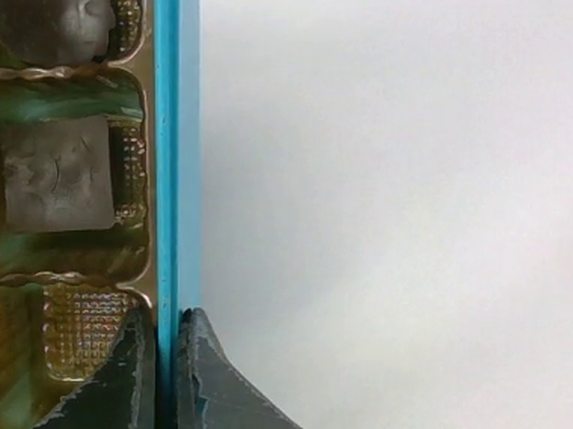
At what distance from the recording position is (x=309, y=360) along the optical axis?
0.317 meters

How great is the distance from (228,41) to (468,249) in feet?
0.539

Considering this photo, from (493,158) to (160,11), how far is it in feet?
0.952

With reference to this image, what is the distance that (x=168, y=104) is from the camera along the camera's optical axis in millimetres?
122

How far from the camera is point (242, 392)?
93 mm

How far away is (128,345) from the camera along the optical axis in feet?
0.363

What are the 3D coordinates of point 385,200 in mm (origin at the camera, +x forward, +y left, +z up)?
(347, -48, 6)

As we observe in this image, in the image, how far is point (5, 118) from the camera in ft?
0.531

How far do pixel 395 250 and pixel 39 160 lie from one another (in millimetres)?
221

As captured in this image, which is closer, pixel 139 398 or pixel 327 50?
pixel 139 398

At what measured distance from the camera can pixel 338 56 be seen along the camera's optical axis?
35.1 cm

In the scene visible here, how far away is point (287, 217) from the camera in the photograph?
325mm

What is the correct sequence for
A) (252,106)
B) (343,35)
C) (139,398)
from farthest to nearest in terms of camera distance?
(343,35), (252,106), (139,398)

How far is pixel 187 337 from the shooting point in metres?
0.116

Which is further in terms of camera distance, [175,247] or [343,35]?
[343,35]

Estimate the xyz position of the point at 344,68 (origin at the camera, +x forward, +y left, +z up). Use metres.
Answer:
(0.351, -0.028, 0.075)

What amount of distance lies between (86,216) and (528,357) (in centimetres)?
27.9

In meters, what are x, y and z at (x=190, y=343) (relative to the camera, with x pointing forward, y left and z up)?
(0.113, 0.017, -0.023)

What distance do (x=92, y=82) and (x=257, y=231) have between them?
0.171 meters

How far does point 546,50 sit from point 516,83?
0.030 meters

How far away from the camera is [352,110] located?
349 millimetres

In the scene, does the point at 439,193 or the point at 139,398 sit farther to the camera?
the point at 439,193

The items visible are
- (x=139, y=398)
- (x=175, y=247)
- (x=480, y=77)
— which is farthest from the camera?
(x=480, y=77)
